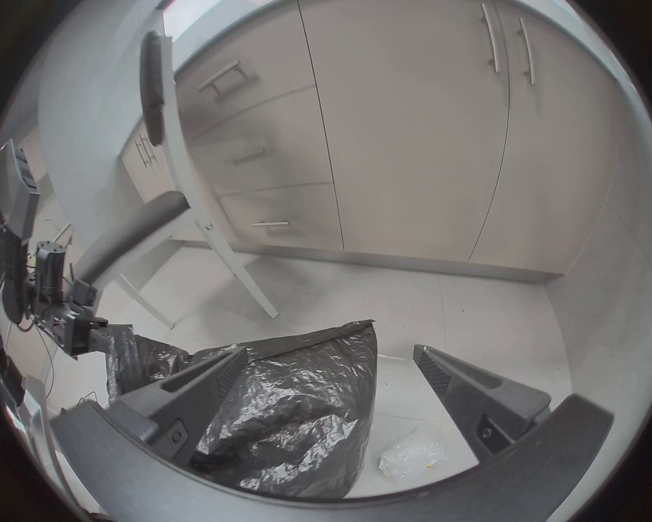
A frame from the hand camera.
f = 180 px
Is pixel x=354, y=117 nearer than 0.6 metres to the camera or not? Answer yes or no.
yes
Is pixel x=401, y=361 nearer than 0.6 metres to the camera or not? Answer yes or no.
yes
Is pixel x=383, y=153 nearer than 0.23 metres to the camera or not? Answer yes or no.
no
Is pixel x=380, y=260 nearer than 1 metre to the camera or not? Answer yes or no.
yes
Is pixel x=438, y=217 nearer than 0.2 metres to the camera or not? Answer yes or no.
no
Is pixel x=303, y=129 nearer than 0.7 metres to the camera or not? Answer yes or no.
yes
